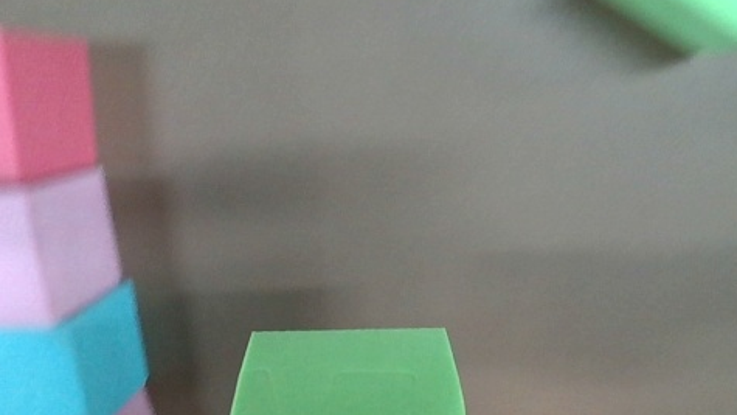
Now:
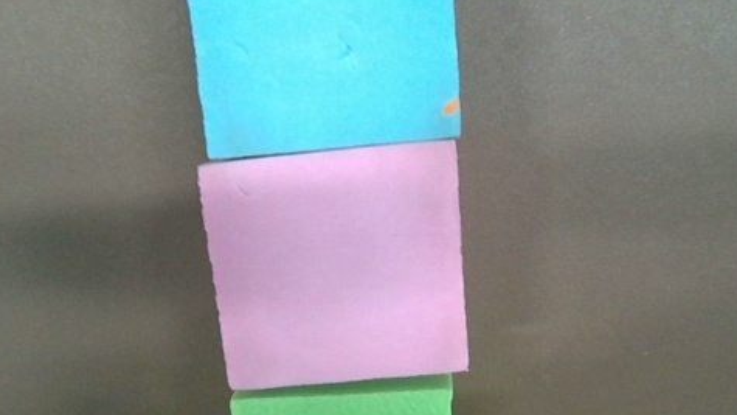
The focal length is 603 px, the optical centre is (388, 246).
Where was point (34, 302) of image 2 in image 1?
out of view
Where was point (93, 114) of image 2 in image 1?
out of view
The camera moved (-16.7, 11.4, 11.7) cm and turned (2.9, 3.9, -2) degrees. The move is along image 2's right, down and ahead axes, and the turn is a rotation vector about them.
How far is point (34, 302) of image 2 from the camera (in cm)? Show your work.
In image 1: out of view, so can't triangulate
Depth ≈ 21.3 cm
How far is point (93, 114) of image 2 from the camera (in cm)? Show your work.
In image 1: out of view, so can't triangulate
Depth ≈ 19.8 cm
